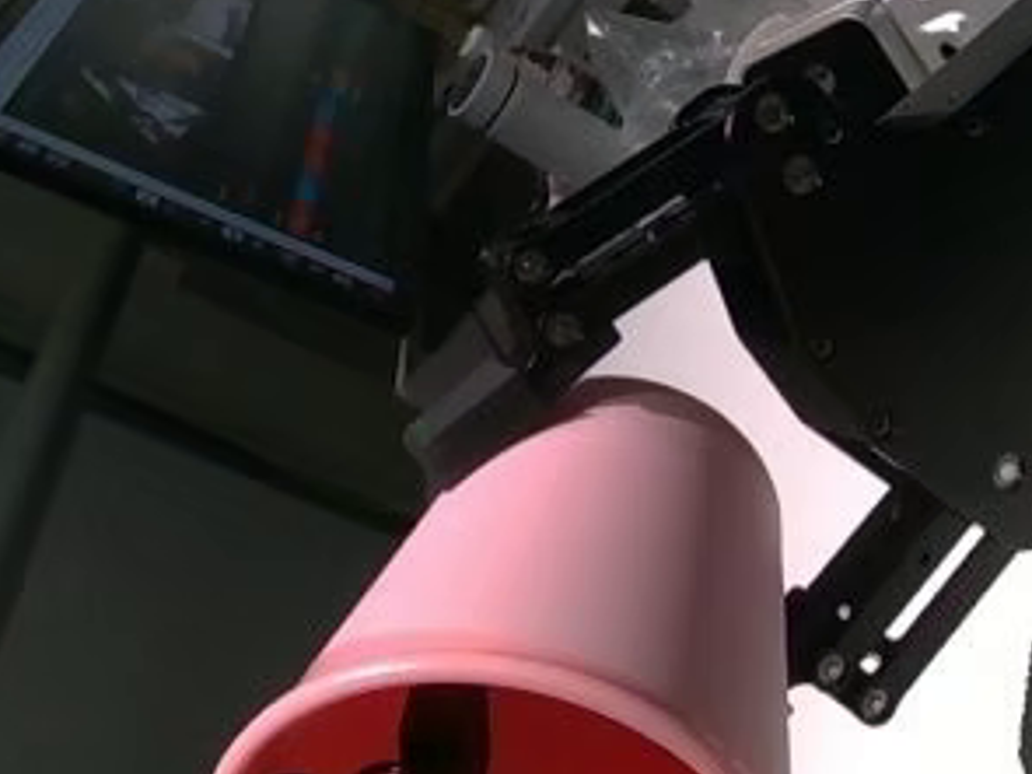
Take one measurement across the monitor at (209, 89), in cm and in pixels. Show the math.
True span ≈ 36.5 cm
Edge pixels: (11, 4), (425, 183)
Span in pixels = √((425 - 11)² + (183 - 4)²) = 451 px
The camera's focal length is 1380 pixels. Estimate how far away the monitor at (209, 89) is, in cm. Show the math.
Distance = focal length · true span / span in pixels = 1380 · 36.5 / 451 = 111.7 cm
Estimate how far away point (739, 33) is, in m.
1.136
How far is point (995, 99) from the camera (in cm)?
21.0
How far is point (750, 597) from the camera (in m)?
0.171
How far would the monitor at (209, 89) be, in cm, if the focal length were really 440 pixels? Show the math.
Distance = focal length · true span / span in pixels = 440 · 36.5 / 451 = 35.6 cm
